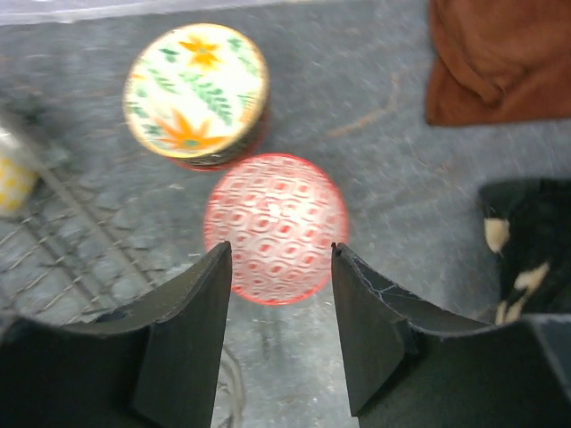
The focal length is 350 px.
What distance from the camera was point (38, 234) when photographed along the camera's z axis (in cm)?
37.7

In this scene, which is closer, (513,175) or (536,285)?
(536,285)

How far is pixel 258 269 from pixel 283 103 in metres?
0.211

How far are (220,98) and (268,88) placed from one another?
0.085m

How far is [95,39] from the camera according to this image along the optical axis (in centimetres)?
40.2

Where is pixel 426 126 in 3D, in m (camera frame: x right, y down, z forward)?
(0.163, -0.102, 0.399)

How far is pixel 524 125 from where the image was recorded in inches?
15.80

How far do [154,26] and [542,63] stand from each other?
446 millimetres

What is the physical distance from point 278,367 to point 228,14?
406mm

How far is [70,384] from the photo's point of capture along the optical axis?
0.042m

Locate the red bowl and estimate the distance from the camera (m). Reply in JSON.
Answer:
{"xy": [274, 227], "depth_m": 0.283}

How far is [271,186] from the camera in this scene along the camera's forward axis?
283 millimetres

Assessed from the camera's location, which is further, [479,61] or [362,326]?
[479,61]

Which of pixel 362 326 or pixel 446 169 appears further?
pixel 446 169

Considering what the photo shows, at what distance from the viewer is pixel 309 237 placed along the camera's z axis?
276 millimetres

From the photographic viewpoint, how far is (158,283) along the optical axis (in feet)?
1.228

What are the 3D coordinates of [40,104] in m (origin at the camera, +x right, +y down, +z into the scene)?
(-0.279, -0.126, 0.392)

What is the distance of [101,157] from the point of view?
388 mm
